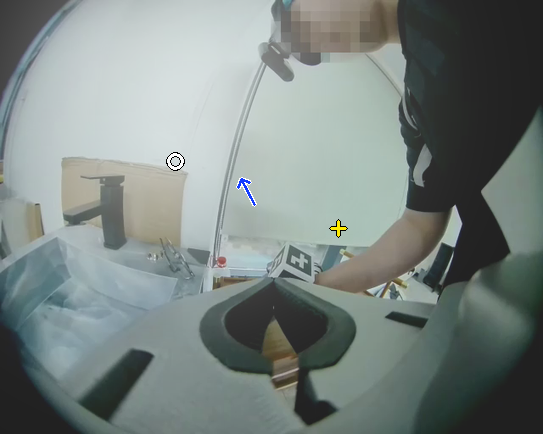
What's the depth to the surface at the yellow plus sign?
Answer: 81.9 centimetres
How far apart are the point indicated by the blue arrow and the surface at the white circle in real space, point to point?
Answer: 29.7 centimetres
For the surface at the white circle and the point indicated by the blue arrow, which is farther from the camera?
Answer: the point indicated by the blue arrow
